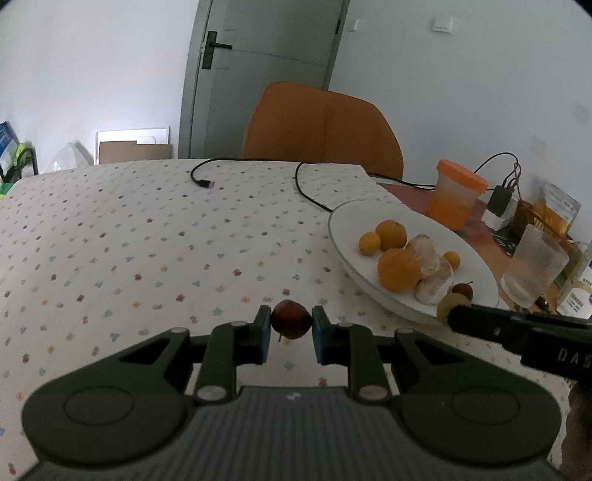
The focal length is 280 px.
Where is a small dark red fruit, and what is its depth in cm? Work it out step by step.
Location: (291, 319)
Endpoints: (278, 303), (302, 336)
Size in the image = √((302 - 278)² + (336 - 303)²) = 41 px
Real size ≈ 2.3 cm
Depth = focal length × real size / size in the image = 280 × 2.3 / 41 = 15.7 cm
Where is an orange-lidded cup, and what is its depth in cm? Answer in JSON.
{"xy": [457, 192], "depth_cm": 41.5}
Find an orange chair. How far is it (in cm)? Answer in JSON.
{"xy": [322, 126], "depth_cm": 72.9}
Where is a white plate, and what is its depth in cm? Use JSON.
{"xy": [344, 226], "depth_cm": 30.0}
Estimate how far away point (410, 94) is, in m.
1.006
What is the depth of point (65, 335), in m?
0.145
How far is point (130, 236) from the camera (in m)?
0.254
